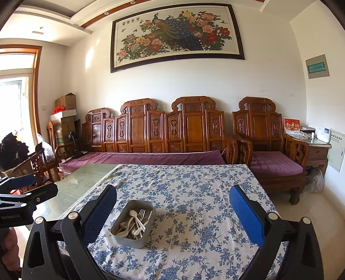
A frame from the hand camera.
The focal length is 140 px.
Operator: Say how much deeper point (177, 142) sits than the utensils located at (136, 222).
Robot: Roughly 47.1 in
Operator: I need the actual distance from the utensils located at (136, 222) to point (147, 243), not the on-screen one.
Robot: Roughly 4.0 in
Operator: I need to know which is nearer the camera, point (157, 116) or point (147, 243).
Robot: Point (147, 243)
